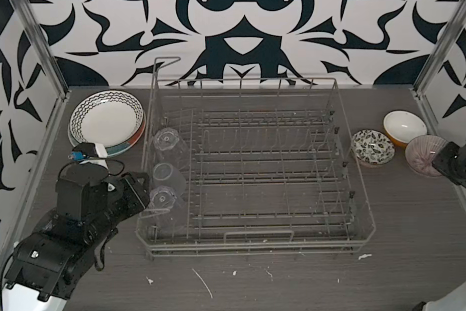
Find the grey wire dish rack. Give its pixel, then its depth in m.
(241, 166), 1.000 m
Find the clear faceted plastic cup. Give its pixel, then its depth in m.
(210, 206), 0.987 m
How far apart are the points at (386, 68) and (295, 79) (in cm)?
29.1
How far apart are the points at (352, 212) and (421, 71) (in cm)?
62.6
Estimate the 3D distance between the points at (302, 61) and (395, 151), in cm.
39.8
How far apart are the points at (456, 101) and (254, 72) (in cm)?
60.7
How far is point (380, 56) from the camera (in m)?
1.185
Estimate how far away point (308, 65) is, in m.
1.217
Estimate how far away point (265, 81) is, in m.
1.261
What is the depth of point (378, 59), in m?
1.198
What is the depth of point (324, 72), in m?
1.237
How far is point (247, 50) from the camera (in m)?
1.169
